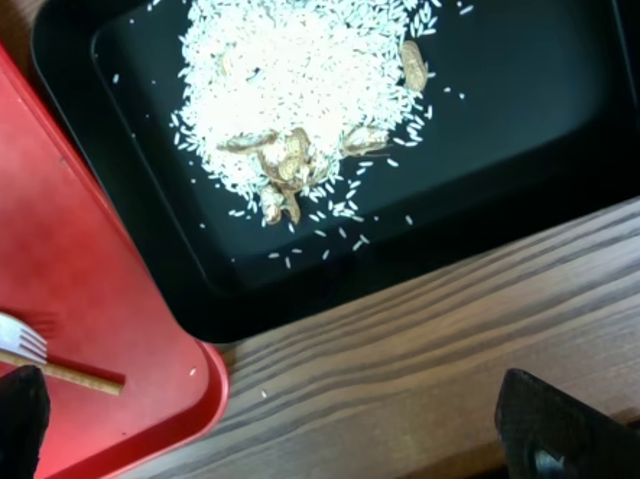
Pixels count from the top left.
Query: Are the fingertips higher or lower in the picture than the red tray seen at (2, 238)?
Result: lower
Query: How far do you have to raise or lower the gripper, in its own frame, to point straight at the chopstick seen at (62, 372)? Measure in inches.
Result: down 5.8
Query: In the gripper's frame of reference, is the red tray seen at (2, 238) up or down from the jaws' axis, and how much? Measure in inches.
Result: down 2.3
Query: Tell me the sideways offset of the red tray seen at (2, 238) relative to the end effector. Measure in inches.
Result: left 6.5
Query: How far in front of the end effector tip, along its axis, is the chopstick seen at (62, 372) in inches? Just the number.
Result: 6.4
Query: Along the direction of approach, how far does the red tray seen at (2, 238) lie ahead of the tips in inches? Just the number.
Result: 7.0
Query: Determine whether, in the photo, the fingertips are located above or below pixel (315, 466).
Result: above
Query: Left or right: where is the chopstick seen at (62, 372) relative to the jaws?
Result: left
